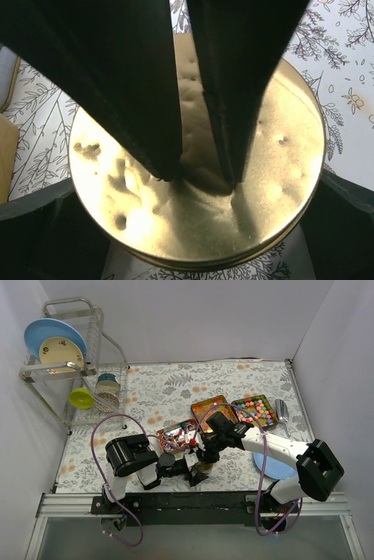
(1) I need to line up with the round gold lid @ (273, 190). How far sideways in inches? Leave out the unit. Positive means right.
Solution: 0.8
